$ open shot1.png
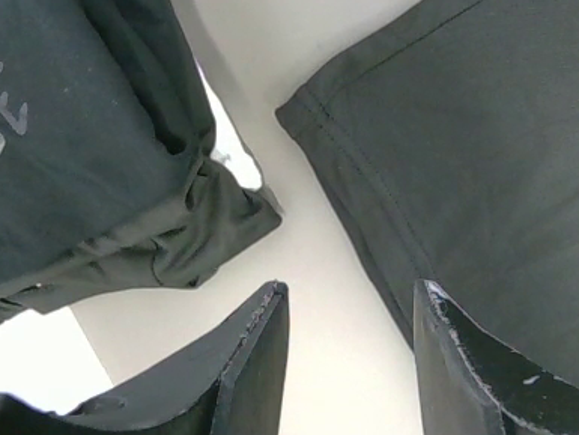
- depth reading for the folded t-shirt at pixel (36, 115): 256 mm
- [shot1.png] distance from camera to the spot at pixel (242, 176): 285 mm
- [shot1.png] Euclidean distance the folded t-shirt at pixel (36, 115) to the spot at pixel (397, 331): 188 mm
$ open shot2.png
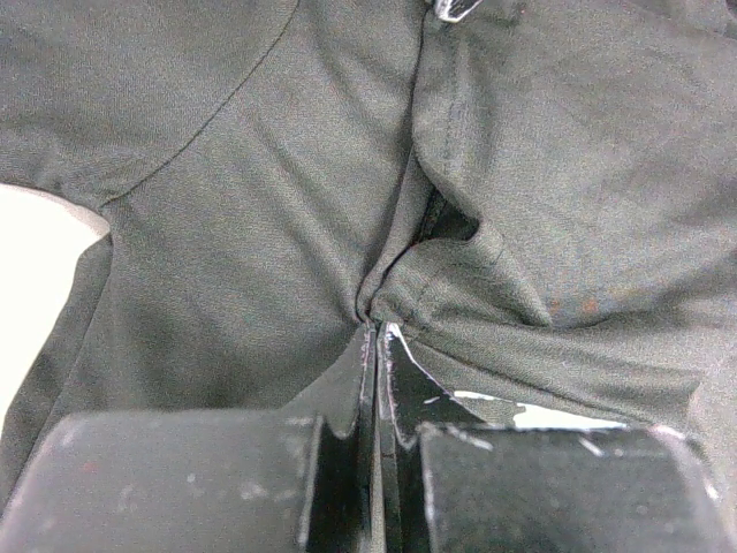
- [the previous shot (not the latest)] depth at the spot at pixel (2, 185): 283 mm
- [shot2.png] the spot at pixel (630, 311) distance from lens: 171 mm
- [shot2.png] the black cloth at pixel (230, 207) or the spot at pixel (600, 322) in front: The black cloth at pixel (230, 207)
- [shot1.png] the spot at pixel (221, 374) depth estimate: 89 mm
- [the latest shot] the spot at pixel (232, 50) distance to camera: 135 mm
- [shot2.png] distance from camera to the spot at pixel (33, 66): 123 mm
